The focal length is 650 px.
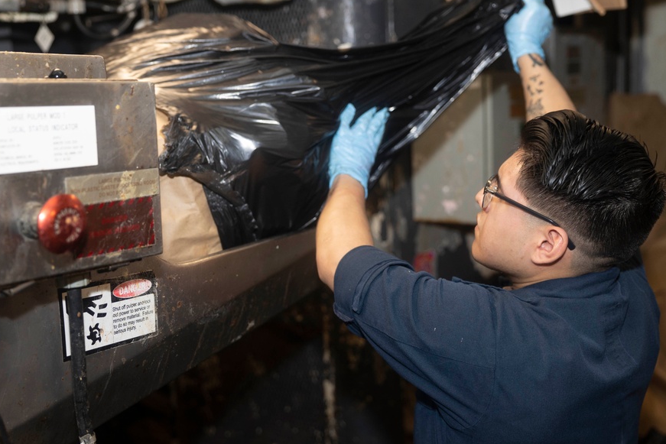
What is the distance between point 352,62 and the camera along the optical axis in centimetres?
124

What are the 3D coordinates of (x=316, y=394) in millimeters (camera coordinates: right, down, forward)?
(-48, 497, 1858)

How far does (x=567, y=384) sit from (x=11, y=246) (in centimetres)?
73

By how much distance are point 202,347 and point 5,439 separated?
0.35 metres

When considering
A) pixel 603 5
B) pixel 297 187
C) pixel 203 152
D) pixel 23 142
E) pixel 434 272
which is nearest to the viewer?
pixel 23 142

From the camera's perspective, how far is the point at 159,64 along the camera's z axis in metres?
1.12

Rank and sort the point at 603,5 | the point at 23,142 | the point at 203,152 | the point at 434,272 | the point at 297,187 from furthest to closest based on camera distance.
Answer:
the point at 434,272
the point at 603,5
the point at 297,187
the point at 203,152
the point at 23,142

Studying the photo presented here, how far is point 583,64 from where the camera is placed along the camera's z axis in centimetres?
216

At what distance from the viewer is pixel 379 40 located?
5.17 ft

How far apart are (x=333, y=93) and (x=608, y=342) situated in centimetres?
63

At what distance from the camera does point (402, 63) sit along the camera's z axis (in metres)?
1.28

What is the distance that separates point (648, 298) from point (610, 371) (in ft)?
0.81

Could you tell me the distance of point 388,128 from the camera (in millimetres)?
1345

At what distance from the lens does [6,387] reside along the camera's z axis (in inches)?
30.5

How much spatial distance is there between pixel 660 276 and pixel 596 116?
0.64m

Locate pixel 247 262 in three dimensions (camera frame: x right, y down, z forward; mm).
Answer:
(-146, 69, 1103)

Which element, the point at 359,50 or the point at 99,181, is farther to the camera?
the point at 359,50

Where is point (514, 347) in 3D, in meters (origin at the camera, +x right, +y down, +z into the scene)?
(0.25, 0.17, 0.89)

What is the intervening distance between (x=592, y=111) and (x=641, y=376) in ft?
4.68

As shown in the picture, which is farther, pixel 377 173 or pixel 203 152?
pixel 377 173

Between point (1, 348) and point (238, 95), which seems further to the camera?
point (238, 95)

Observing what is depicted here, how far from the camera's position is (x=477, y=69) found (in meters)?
1.37

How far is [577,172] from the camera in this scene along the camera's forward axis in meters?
0.94
